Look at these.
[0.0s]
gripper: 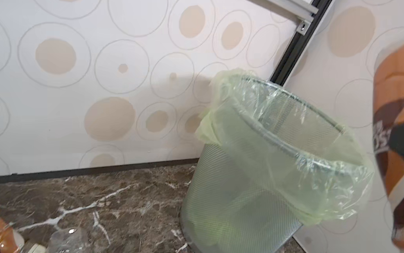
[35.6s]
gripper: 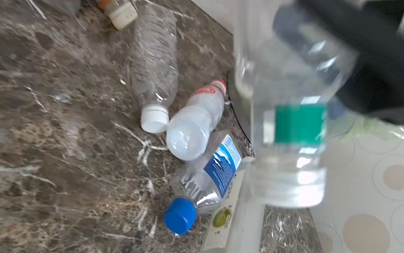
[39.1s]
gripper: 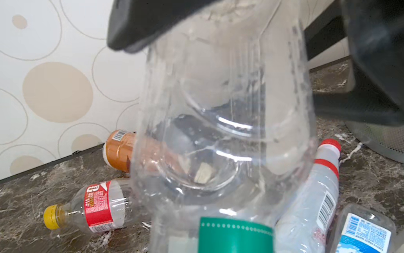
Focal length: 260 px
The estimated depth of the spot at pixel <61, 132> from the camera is 494 mm.
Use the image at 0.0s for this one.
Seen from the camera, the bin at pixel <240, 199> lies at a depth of 413 mm.
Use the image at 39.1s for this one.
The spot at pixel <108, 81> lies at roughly 480 mm from the camera.
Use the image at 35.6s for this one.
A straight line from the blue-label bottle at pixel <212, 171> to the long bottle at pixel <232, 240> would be 75 mm long.
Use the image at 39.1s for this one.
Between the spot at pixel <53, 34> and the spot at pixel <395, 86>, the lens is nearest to the spot at pixel <395, 86>.
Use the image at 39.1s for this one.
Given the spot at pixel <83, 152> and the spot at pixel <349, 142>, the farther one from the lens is the spot at pixel <83, 152>.
